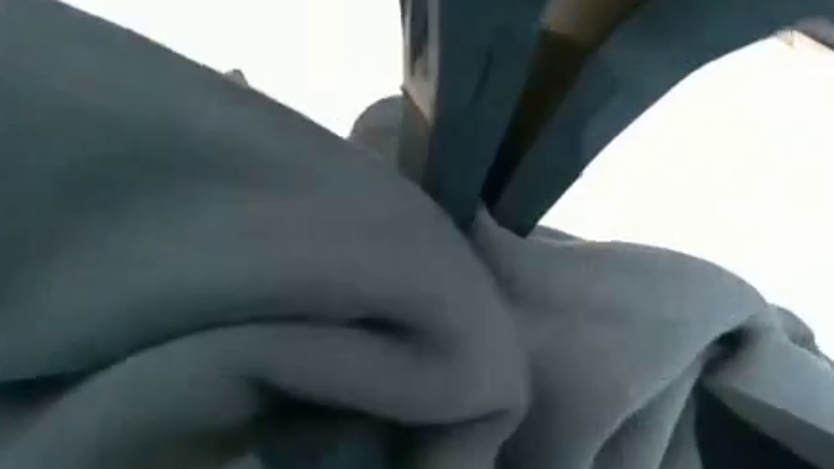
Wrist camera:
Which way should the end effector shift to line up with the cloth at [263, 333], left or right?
Left.
